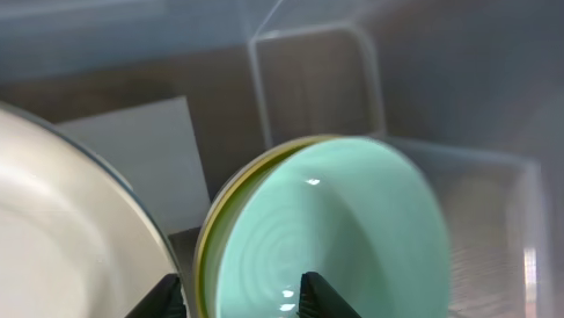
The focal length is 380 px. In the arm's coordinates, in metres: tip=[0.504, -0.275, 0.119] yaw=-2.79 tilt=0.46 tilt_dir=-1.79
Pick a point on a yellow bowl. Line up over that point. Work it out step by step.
Yellow bowl: at (229, 200)
Spot straight below the gripper: (189, 204)
Offset right in the image ≈ 0.012 m
Offset up in the image ≈ 0.012 m
Image right, in the arm's axes = (cos(yaw), sin(yaw)) = (cos(-2.79), sin(-2.79)) = (-0.939, -0.344)
Image up, in the arm's axes = (-sin(yaw), cos(yaw)) = (0.344, -0.939)
Move = offset right * image right + offset up * image up = 0.012 * (-0.939, -0.344) + 0.012 * (0.344, -0.939) = (-0.007, -0.015) m
Goal = tip + move = (0.504, -0.275) + (-0.007, -0.015) = (0.497, -0.290) m
Length of the move = sqrt((-0.007)^2 + (-0.015)^2) = 0.017 m
Lined up already (within 0.02 m)? 0.017 < 0.02, so yes
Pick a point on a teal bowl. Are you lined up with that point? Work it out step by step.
Teal bowl: at (341, 216)
Spot straight below the gripper: (189, 204)
Offset right in the image ≈ 0.078 m
Offset up in the image ≈ -0.004 m
Image right, in the arm's axes = (cos(yaw), sin(yaw)) = (cos(-2.79), sin(-2.79)) = (-0.939, -0.344)
Image up, in the arm's axes = (-sin(yaw), cos(yaw)) = (0.344, -0.939)
Move = offset right * image right + offset up * image up = 0.078 * (-0.939, -0.344) + (-0.004) * (0.344, -0.939) = (-0.075, -0.023) m
Goal = tip + move = (0.504, -0.275) + (-0.075, -0.023) = (0.429, -0.298) m
Length of the move = sqrt((-0.075)^2 + (-0.023)^2) = 0.078 m
Lined up (within 0.02 m)? 0.078 >= 0.02, so no
